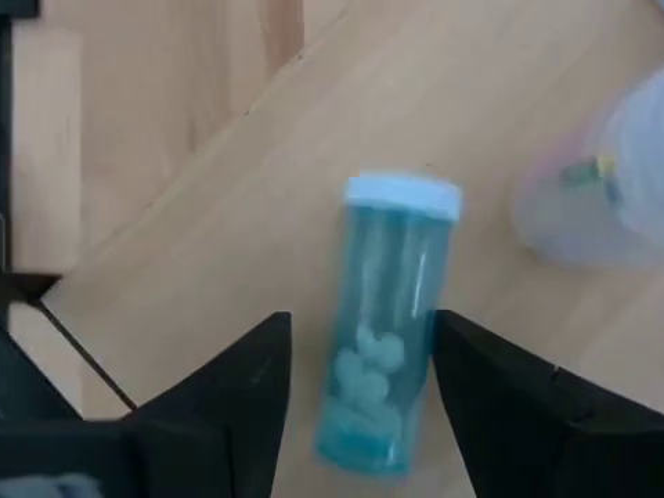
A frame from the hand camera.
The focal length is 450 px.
In the image, does the gripper appear to the left of the white cap at (428, 195)? (Y/N) Y
Is the blue bottle at (403, 208) at a distance of at most 20 millimeters from the gripper's fingertips, in a straight line? (Y/N) N
